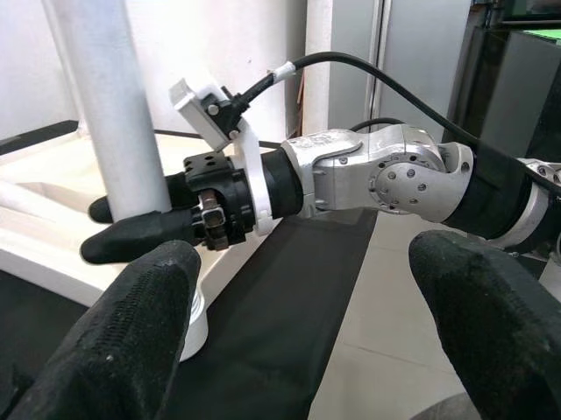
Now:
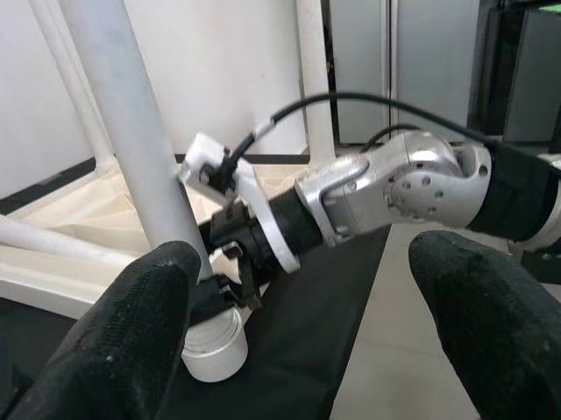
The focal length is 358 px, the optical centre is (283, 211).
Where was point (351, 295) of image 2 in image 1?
[335, 288]
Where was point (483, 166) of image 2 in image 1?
moved
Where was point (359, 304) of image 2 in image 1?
[343, 298]
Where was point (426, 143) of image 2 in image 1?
moved
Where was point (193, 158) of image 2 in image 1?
moved
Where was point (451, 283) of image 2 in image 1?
on the gripper
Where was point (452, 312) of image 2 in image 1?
on the gripper
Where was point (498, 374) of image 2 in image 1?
on the gripper
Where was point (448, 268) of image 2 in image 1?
on the gripper
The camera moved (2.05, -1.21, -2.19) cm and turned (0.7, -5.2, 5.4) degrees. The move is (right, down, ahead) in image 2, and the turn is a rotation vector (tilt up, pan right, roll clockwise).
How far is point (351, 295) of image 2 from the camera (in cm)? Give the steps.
In image 1: (335, 288)
Lens distortion: small
Without the rotation = (335, 288) rotated by (-0.7, 5.2, -5.4) degrees = (376, 287)
Disparity in x = 376 - 351 = 25 px
Pixels from centre = 376 - 283 = 93 px
Depth = (focal length * move right - pixels from centre * move ahead) / disparity = (358 * 2.05 - 93 * (-2.19)) / 25 = (733.9 - (-203.67)) / 25 = 937.57 / 25 = 37.5 cm
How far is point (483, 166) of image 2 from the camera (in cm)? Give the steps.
In image 1: it moved, so can't triangulate
Depth by eye ~ 22.3 cm
